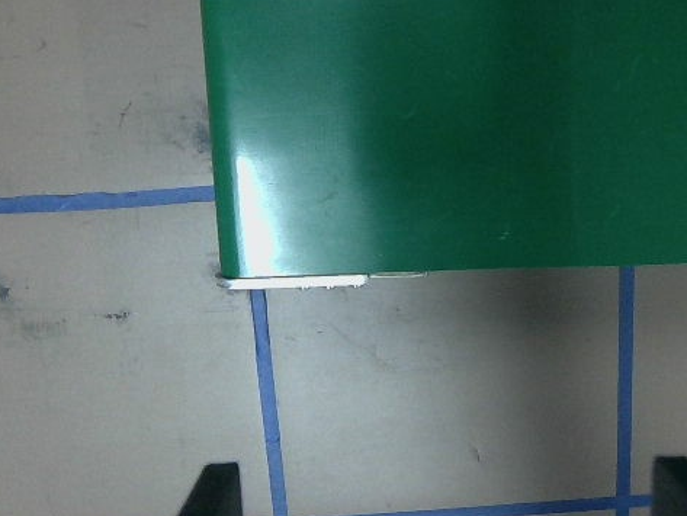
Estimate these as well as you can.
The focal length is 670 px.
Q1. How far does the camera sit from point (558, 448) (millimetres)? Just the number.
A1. 460

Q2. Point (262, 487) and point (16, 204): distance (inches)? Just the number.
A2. 9.7

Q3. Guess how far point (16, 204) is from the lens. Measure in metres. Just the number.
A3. 0.435

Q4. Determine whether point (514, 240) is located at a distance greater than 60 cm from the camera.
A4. no

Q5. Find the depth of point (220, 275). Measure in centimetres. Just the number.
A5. 37.6

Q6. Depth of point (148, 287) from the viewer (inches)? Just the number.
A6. 17.5

